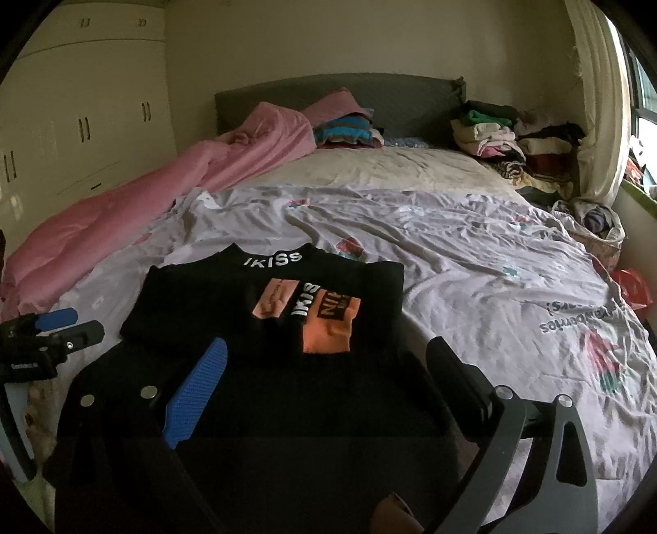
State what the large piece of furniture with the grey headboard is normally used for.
It is a bed, normally used for sleeping and resting.
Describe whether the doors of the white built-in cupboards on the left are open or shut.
The cupboard doors are shut.
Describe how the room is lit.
The room is fairly dim, with daylight coming in from a window on the right.
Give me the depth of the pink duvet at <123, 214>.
About 20.8 inches.
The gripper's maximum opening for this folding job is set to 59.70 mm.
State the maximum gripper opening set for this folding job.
The maximum gripper opening is set to 59.70 mm.
